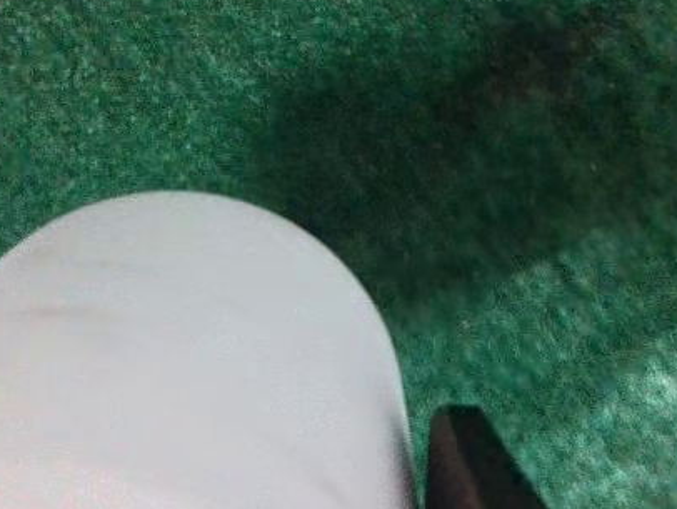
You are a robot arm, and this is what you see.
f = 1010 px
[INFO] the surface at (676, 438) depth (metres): 0.259
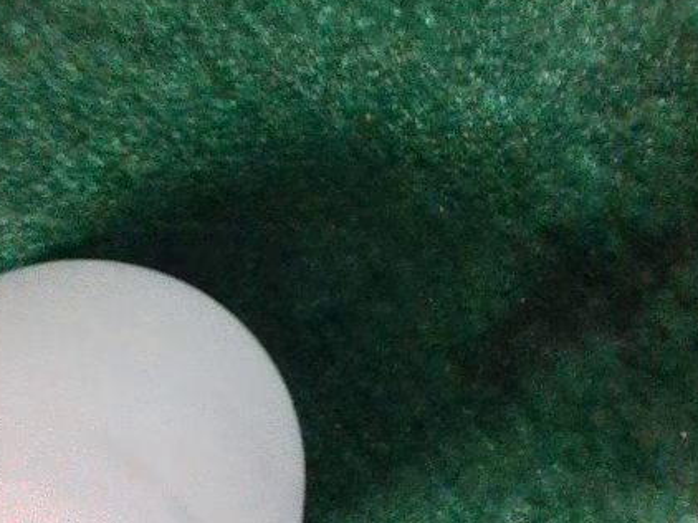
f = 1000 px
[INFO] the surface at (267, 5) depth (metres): 0.171
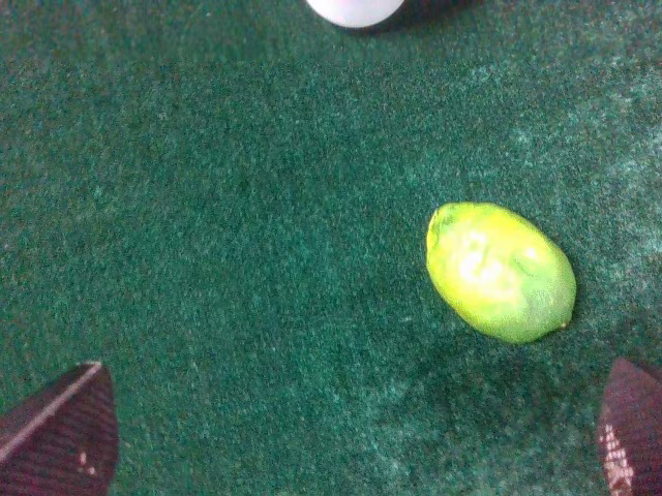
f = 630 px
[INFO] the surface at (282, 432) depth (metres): 0.368
